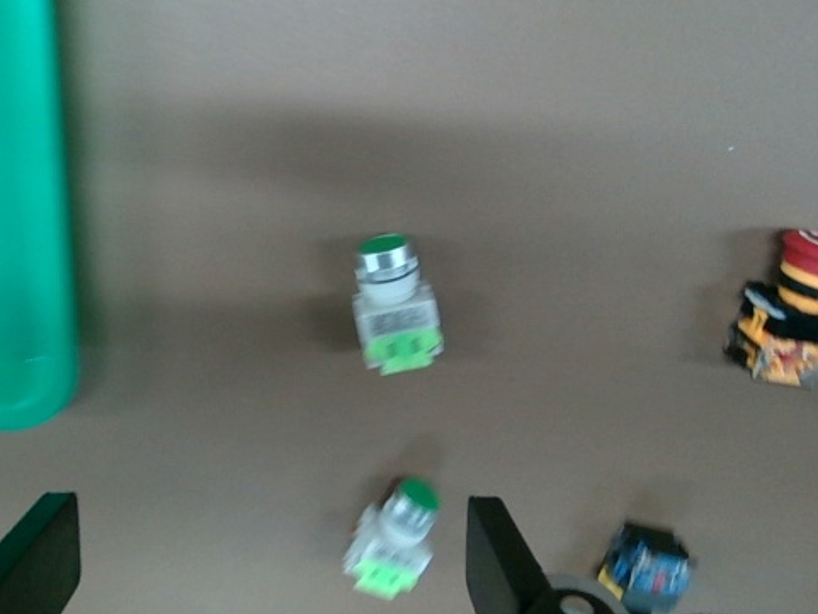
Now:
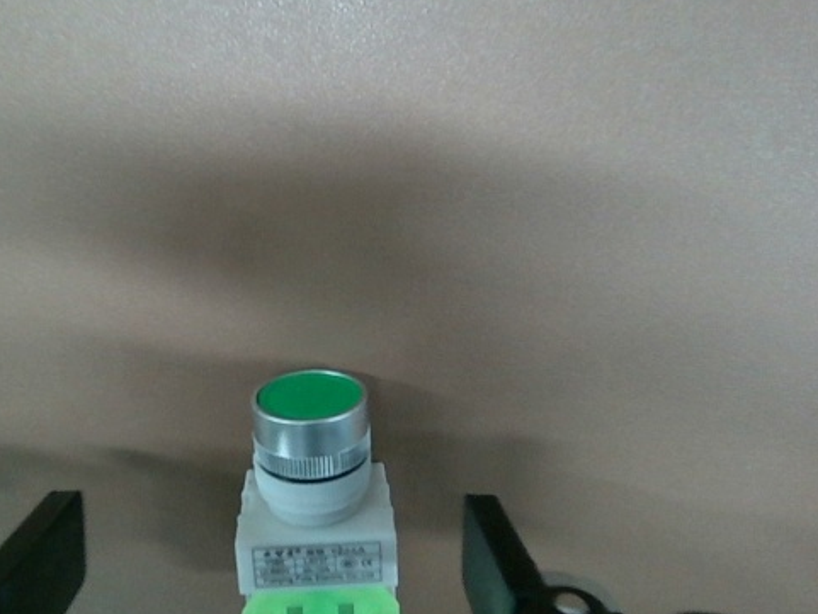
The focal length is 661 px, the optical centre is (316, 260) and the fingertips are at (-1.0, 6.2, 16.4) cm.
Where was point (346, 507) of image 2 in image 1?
[407, 292]
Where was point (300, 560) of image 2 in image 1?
[390, 320]
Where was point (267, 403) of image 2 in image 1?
[364, 250]
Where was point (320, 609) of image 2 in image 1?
[403, 344]
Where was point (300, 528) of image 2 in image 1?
[387, 306]
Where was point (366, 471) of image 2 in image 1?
[414, 275]
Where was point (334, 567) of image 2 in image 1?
[405, 321]
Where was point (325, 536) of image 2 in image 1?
[399, 307]
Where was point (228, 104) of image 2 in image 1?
[345, 100]
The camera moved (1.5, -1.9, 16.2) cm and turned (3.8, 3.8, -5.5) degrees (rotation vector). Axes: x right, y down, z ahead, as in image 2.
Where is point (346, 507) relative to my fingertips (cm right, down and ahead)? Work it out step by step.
Match in image 1: (407, 292)
Lens distortion: small
With the camera's turn undone = (407, 292) rotated by (-3.8, -3.8, 5.5) degrees = (358, 342)
Parallax in y = 342 - 507 = -165 px
Pixels from centre = 342 - 260 = 82 px
Depth = (focal length × move down - pixels from centre × move ahead) / parallax = (661 × (-1.9) - 82 × 16.2) / (-165) = (-1255.9 - 1328.4) / (-165) = -2584.3 / (-165) = 15.7 cm
Right of the camera = (x - centre x) × depth / focal length = (346 - 316) × 15.7 / 661 = 0.7 cm
Down from the camera = (y - centre y) × depth / focal length = (507 - 260) × 15.7 / 661 = 5.9 cm
From the fingertips = (right, down, depth) - fingertips = (0.7, 5.9, 15.7) - (-1.0, 6.2, 16.4) = (1.7, -0.3, -0.7) cm
If I closed now, would that point be between the fingertips? yes
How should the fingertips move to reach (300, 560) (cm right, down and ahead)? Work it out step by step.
Match in image 1: (390, 320)
Lens distortion: small
With the camera's turn undone = (390, 320) rotated by (-3.8, -3.8, 5.5) degrees = (338, 369)
Parallax in y = 369 - 560 = -191 px
Pixels from centre = 369 - 260 = 109 px
Depth = (focal length × move down - pixels from centre × move ahead) / parallax = (661 × (-1.9) - 109 × 16.2) / (-191) = (-1255.9 - 1765.8) / (-191) = -3021.7 / (-191) = 15.8 cm
Right of the camera = (x - centre x) × depth / focal length = (300 - 316) × 15.8 / 661 = -0.4 cm
Down from the camera = (y - centre y) × depth / focal length = (560 - 260) × 15.8 / 661 = 7.2 cm
From the fingertips = (right, down, depth) - fingertips = (-0.4, 7.2, 15.8) - (-1.0, 6.2, 16.4) = (0.6, 1.0, -0.6) cm
If I closed now, would that point be between the fingertips? yes
